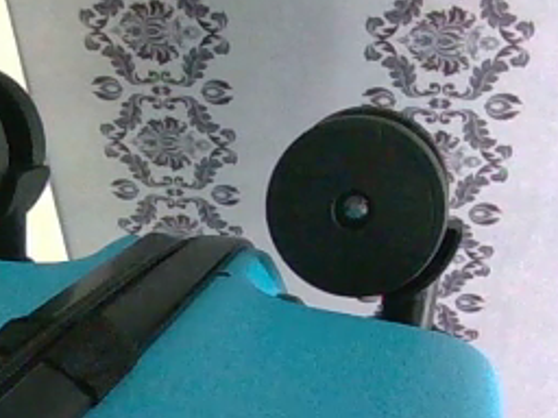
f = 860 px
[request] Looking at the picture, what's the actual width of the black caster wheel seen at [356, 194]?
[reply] ~6.0 cm
